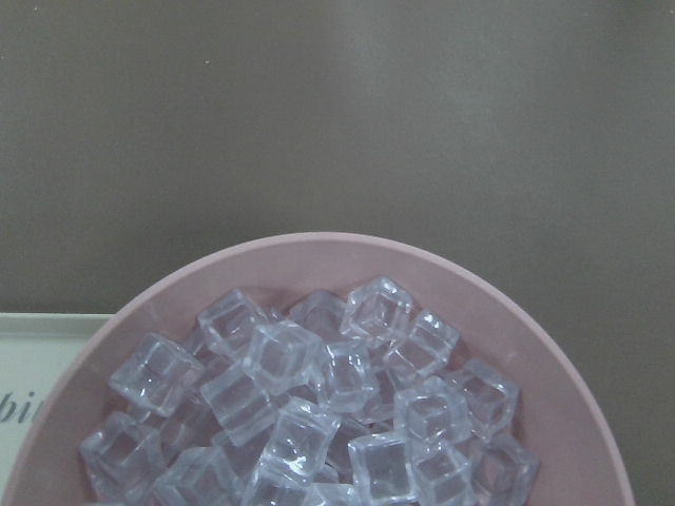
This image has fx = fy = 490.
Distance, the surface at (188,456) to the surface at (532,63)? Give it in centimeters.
33.2 centimeters

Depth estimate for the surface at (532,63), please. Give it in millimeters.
349 millimeters

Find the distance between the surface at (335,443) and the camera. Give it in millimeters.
196 millimeters

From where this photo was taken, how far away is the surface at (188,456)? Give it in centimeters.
19.2 centimeters

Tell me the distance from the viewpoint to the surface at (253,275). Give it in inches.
7.7 inches

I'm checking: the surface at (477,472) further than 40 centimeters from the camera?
no

